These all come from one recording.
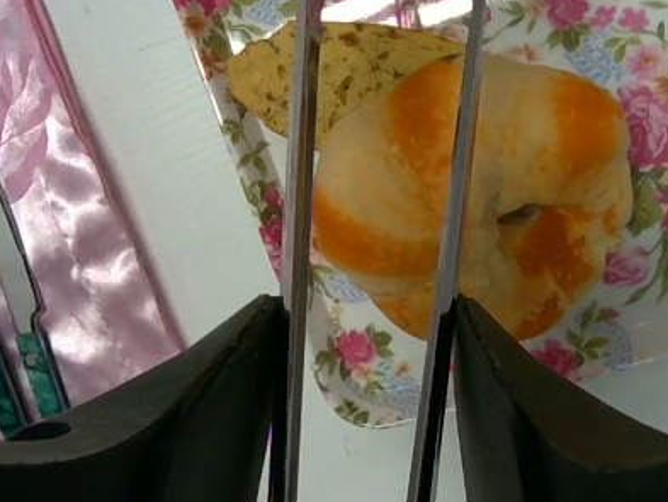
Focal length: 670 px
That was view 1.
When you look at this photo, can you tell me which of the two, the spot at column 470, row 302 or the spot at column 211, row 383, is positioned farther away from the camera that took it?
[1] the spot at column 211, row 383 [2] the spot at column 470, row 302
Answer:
[2]
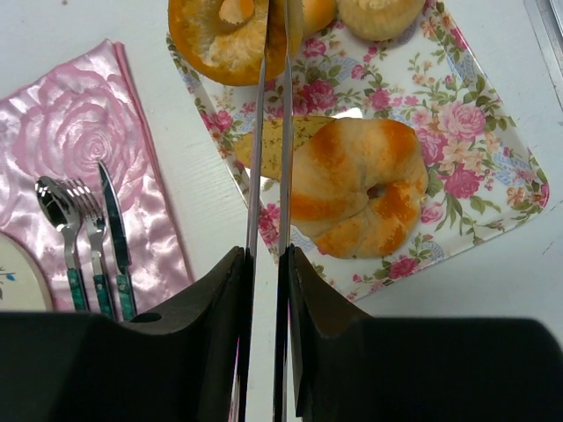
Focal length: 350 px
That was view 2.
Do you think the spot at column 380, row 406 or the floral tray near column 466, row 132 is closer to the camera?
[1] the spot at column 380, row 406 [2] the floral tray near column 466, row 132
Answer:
[1]
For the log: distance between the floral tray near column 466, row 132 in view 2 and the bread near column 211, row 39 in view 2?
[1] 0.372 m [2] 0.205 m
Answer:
[2]
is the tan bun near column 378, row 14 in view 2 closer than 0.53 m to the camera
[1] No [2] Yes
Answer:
[2]
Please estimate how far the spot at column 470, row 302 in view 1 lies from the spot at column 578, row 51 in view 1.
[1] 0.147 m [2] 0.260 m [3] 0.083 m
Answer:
[1]
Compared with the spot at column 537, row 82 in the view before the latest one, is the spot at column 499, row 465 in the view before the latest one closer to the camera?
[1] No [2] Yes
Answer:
[2]
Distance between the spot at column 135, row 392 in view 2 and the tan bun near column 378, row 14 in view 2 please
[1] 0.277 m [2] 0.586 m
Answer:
[1]
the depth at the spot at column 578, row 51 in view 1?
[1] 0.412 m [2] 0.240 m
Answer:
[2]
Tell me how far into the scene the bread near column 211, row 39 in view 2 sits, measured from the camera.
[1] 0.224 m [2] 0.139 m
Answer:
[1]
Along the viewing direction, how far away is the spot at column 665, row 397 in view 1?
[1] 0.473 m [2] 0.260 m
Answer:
[2]
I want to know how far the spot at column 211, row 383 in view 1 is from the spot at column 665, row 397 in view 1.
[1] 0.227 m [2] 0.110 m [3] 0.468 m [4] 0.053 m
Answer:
[1]
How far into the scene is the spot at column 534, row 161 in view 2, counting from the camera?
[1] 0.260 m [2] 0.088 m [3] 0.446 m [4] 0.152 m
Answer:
[1]
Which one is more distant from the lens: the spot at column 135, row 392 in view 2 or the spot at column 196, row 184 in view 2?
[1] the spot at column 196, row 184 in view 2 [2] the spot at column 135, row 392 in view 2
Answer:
[1]
